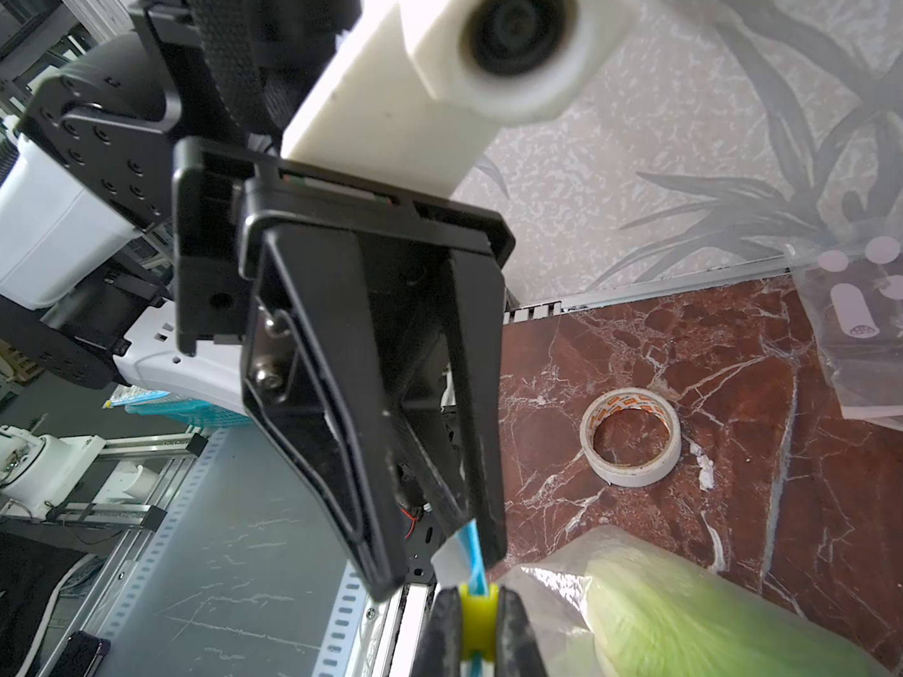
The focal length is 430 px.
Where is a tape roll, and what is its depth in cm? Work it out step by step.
Pixel: (633, 476)
Opposite edges: (630, 388), (630, 487)
Apparent size = 487 - 388 = 99 px
True size ~ 9.7 cm
Depth = focal length * true size / apparent size = 430 * 9.7 / 99 = 42.1 cm
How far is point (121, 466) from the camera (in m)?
0.793
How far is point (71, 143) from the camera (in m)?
0.173
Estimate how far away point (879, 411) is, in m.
0.329
